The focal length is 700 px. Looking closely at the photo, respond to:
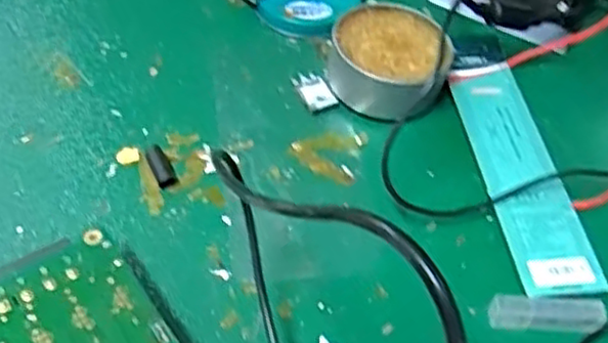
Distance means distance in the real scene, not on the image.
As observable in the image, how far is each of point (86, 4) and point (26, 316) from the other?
222mm

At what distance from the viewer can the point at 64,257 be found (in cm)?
29.0

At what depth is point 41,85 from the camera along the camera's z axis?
0.378 m

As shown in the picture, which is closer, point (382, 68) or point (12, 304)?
point (12, 304)

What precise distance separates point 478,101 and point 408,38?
51 mm

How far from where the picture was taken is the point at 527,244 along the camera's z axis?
1.073 feet

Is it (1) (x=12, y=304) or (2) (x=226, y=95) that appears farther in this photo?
(2) (x=226, y=95)

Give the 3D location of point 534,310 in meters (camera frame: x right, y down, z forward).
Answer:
(0.099, 0.060, 0.303)

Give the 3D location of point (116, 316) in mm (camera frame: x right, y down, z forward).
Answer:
(-73, 57, 274)

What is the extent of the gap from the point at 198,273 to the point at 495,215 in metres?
0.143

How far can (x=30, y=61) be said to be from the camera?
0.390 meters

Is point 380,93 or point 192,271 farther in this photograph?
point 380,93

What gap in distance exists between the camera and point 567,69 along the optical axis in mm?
424

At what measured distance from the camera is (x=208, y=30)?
422 millimetres

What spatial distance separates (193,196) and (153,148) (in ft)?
0.113

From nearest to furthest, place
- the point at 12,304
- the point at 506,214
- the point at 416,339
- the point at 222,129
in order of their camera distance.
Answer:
the point at 12,304
the point at 416,339
the point at 506,214
the point at 222,129

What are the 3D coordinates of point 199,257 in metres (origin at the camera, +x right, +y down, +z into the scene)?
(-0.048, 0.039, 0.323)

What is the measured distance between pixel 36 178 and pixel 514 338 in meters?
0.237

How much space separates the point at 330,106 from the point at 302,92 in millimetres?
17

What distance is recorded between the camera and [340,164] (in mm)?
361

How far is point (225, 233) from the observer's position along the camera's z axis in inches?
13.11

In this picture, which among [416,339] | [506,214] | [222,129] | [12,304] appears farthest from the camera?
[222,129]

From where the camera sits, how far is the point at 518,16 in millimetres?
377
